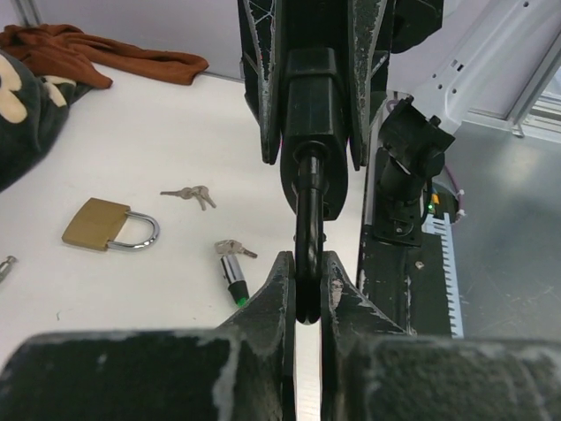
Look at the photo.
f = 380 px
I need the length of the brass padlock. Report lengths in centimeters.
10.1

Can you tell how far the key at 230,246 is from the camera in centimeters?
46.6

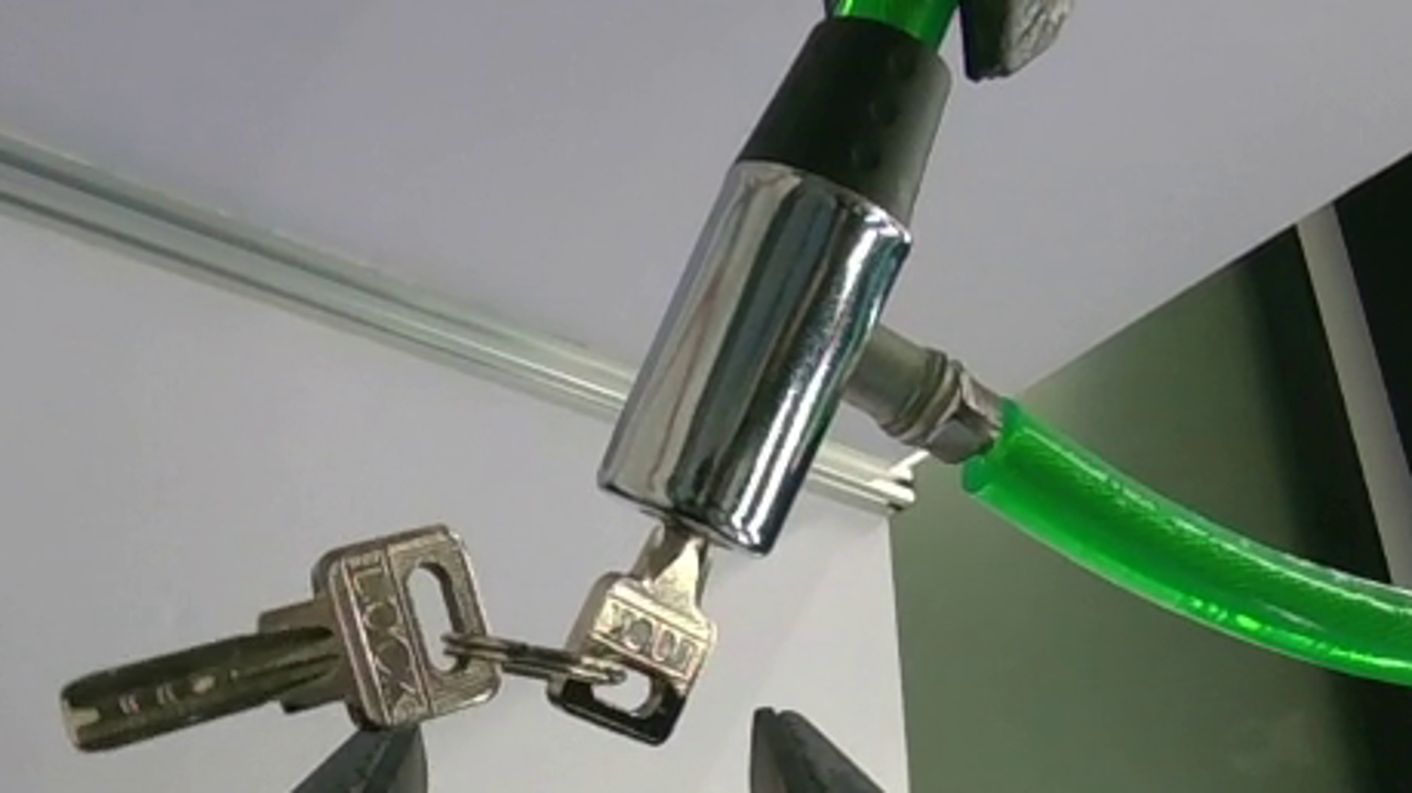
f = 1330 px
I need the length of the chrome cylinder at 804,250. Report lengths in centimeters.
3.8

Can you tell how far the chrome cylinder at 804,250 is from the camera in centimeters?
13.4

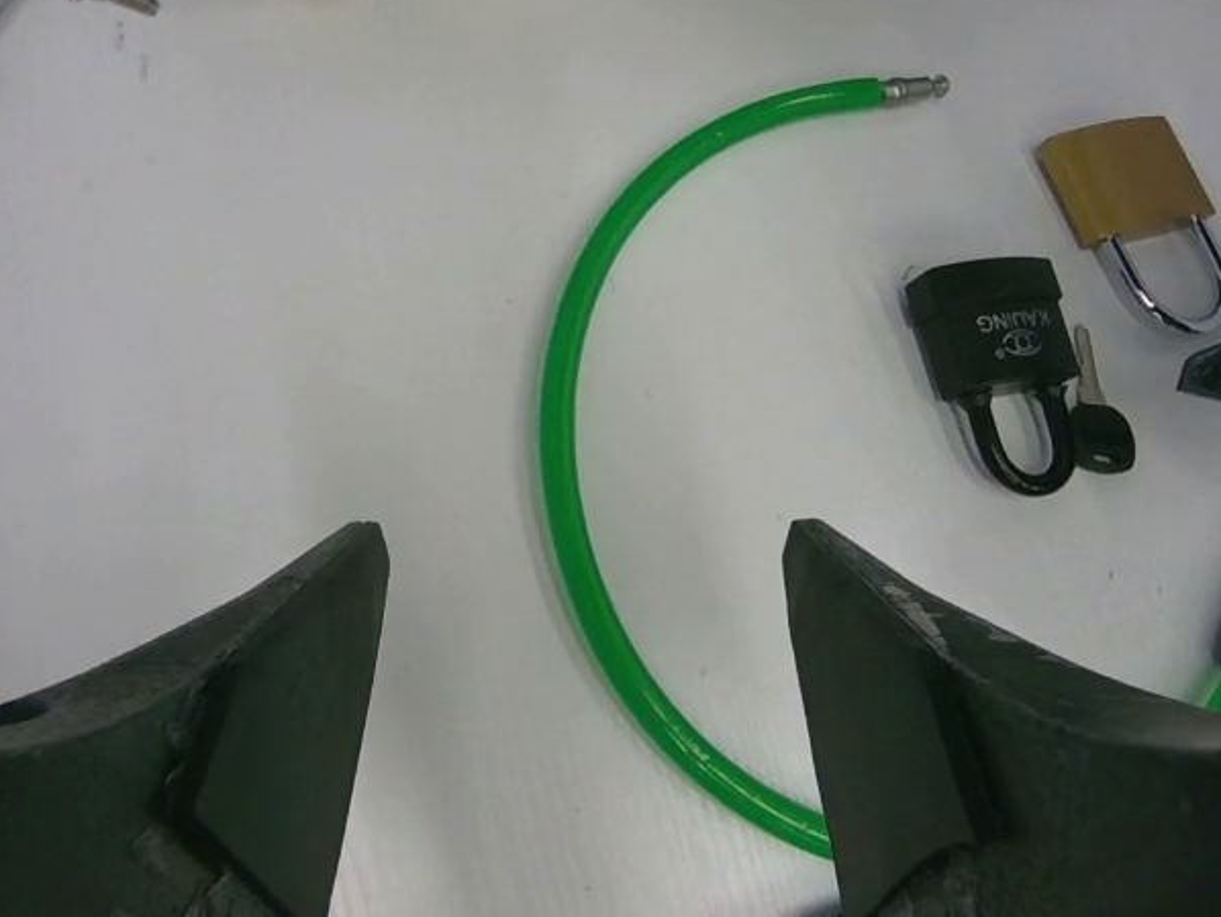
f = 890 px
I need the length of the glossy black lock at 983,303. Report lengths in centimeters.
8.7

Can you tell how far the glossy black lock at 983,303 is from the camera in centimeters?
32.0

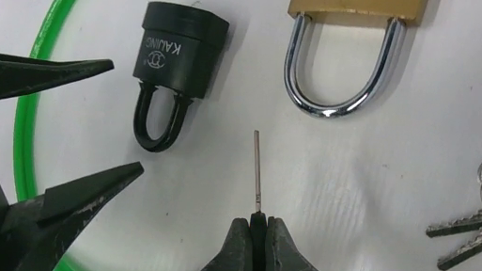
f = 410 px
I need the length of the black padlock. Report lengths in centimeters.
8.8

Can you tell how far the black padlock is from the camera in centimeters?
22.7

